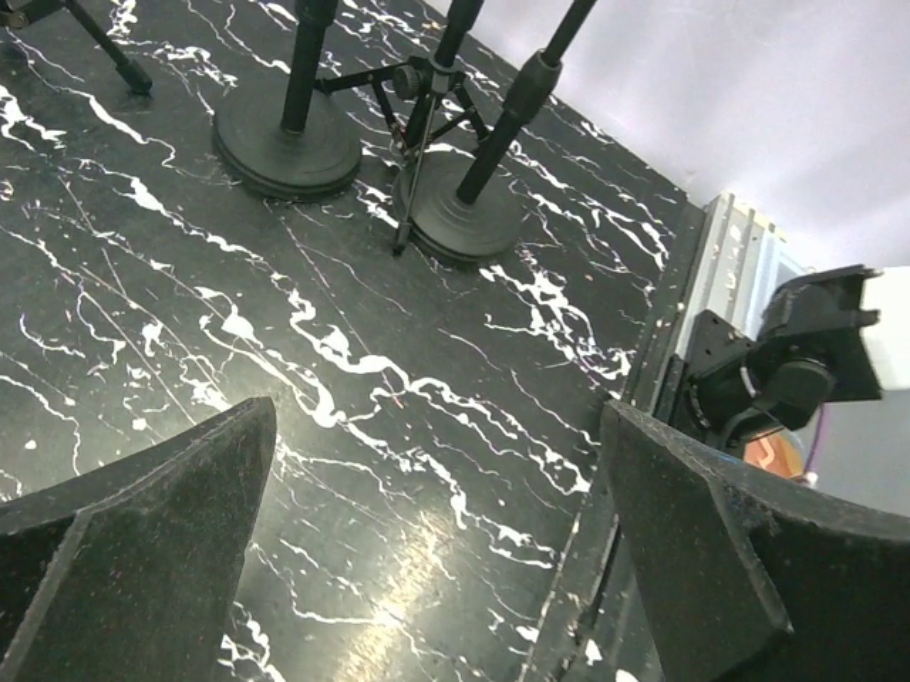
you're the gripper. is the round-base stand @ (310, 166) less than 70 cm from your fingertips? Yes
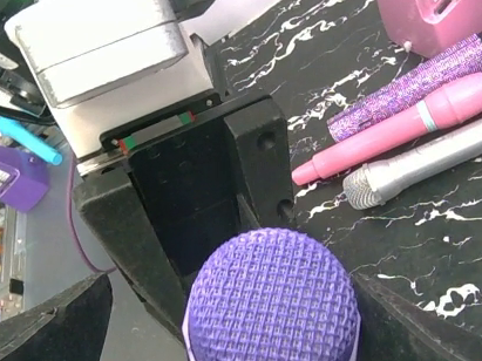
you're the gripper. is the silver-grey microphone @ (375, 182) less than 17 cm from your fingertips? No
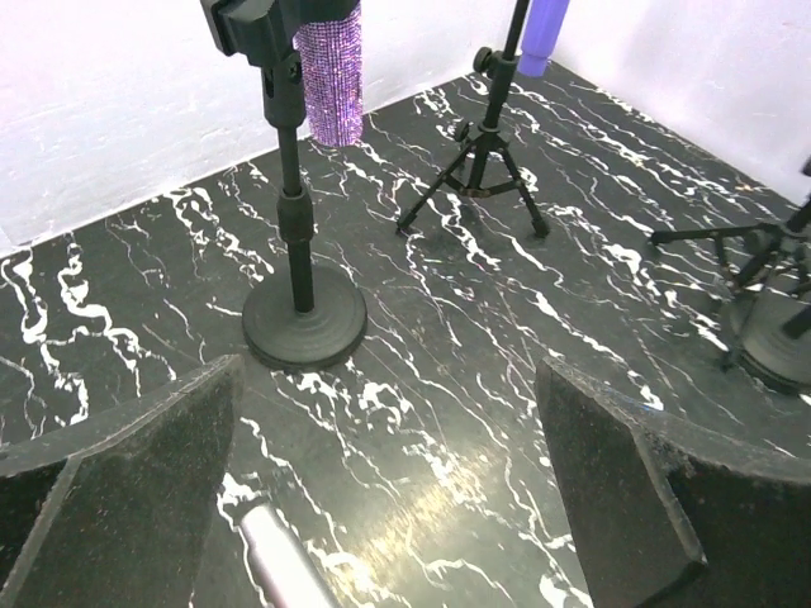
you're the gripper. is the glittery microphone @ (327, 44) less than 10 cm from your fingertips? No
